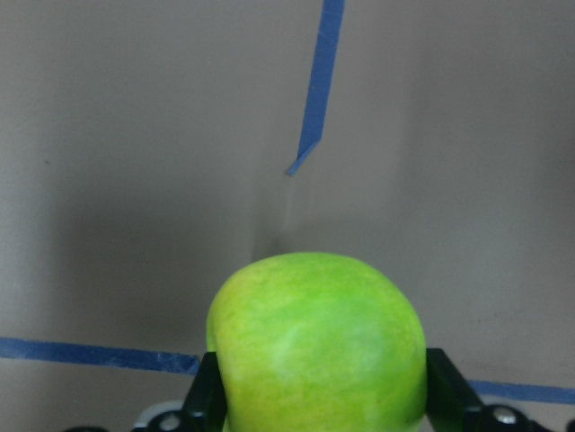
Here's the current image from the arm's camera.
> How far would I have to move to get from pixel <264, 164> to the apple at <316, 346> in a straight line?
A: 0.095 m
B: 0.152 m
A
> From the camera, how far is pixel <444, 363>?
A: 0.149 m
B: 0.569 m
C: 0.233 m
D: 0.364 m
A
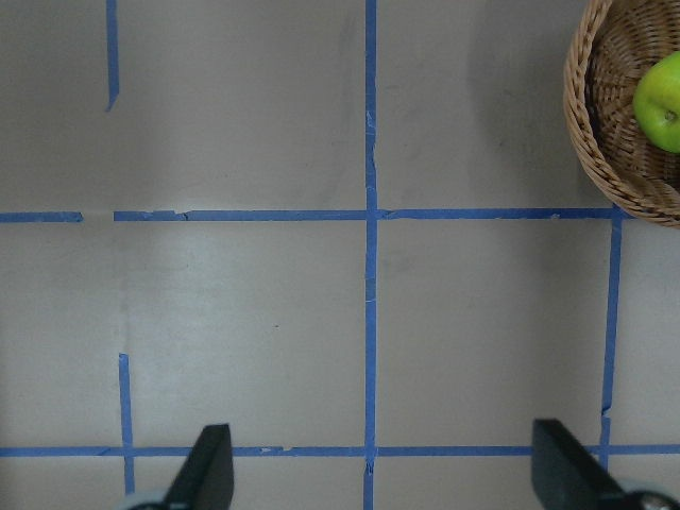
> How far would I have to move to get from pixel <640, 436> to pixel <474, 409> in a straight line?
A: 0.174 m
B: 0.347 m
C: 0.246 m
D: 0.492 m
A
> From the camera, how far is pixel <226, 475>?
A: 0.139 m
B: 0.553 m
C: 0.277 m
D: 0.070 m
A
